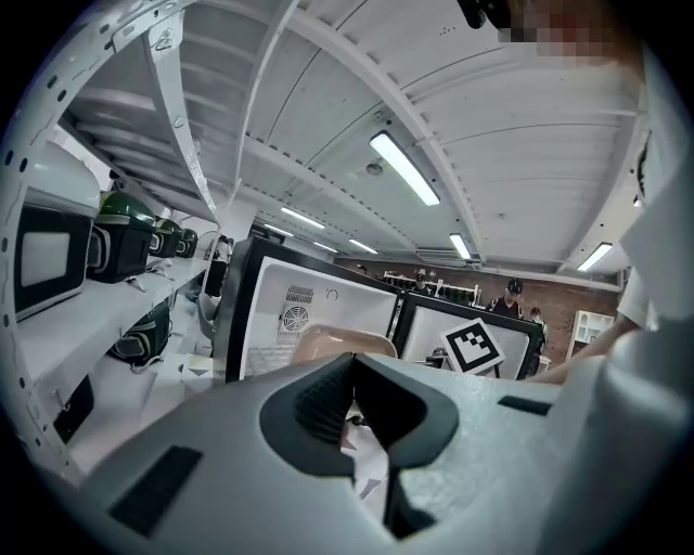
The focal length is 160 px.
The range from the camera to the fridge @ (287,309) is 0.47 m.
The spot at (468,243) and the fridge @ (287,309) sit about 4.19 m from each other.
The spot at (293,195) is at a depth of 3.59 m.
Looking through the camera, the spot at (468,243) is about 3.29 m away.
In this image, the depth of the spot at (465,220) is roughly 2.28 m.
The spot at (336,318) appears at a camera distance of 0.60 m.
From the camera, the spot at (306,226) is more distant than the spot at (419,203) by 1.76 m.
In camera coordinates, the spot at (445,219) has a depth of 2.80 m.
